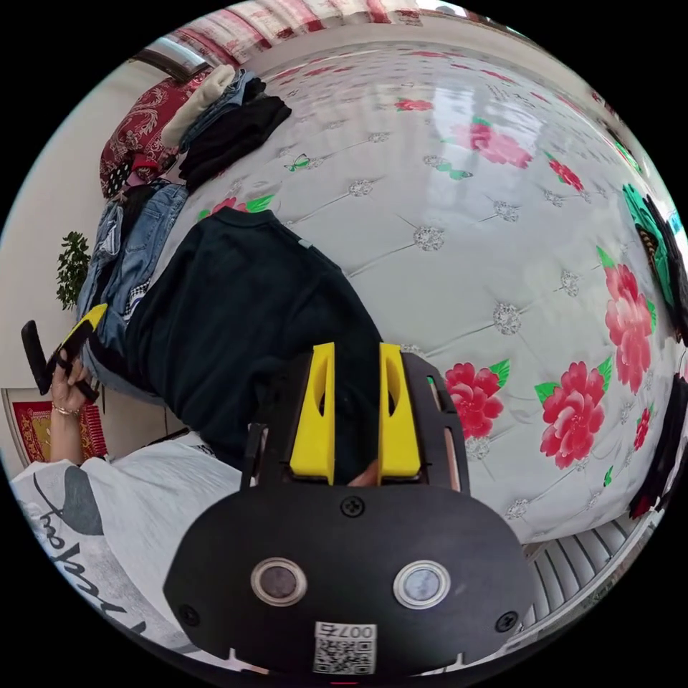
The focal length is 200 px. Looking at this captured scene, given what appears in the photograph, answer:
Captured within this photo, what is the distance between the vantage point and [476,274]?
0.591 feet

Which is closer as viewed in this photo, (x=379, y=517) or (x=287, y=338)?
(x=379, y=517)

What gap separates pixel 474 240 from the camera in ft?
0.590

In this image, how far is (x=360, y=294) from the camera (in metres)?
0.215

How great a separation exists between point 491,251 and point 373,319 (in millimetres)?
160

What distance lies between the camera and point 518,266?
16.4 cm

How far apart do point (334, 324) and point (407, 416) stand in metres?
0.152

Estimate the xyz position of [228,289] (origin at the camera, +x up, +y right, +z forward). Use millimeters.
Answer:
(89, -171, 256)

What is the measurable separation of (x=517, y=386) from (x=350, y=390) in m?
0.181

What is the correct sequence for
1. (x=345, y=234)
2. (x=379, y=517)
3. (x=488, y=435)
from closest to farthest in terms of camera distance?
1. (x=379, y=517)
2. (x=488, y=435)
3. (x=345, y=234)

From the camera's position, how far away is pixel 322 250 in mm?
230

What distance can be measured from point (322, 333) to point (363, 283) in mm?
72

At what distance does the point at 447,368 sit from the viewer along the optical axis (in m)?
0.188

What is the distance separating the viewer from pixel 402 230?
0.204 meters

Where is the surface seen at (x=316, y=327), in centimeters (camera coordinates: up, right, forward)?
(2.5, -3.2, 21.6)

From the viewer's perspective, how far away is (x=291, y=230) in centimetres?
24.6

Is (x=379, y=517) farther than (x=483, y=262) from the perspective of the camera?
No

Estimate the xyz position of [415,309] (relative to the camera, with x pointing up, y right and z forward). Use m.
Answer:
(0.043, 0.072, 0.198)

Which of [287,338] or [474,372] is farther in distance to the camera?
[287,338]

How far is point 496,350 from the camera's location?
0.173 metres

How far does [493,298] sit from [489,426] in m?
0.135

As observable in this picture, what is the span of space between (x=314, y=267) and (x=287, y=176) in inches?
8.54

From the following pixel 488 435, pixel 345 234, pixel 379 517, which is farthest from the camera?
pixel 345 234
